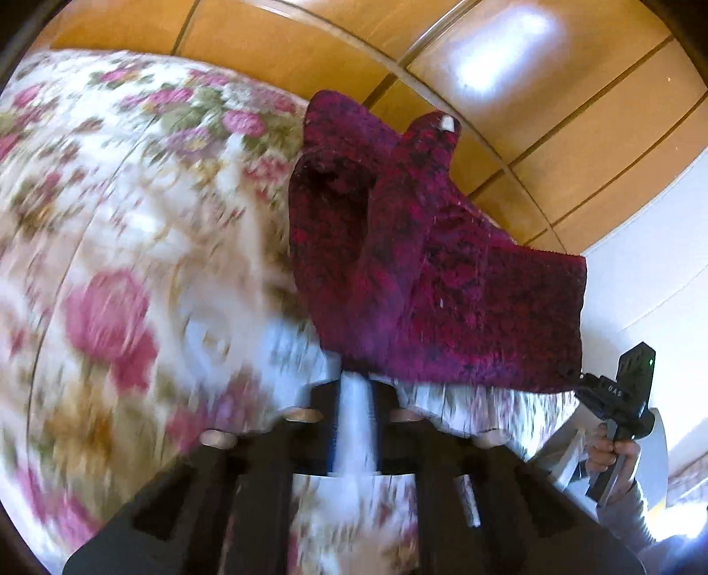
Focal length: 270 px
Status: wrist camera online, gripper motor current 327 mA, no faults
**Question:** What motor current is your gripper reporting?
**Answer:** 327 mA

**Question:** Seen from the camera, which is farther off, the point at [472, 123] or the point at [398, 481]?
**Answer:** the point at [472, 123]

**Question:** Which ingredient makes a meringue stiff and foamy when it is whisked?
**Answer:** Egg whites

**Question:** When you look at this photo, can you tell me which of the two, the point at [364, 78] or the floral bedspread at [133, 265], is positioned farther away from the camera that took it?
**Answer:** the point at [364, 78]

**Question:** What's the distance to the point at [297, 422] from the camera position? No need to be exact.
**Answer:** about 0.08 m

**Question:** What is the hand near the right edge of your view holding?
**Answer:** It is holding a black handheld gripper device.

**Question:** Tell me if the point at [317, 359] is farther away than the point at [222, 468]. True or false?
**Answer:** true

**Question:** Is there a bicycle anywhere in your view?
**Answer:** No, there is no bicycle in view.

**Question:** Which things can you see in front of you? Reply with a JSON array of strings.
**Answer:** ["floral bedspread", "dark red patterned garment", "brown panelled surface", "white wall", "person's hand", "black handheld gripper"]

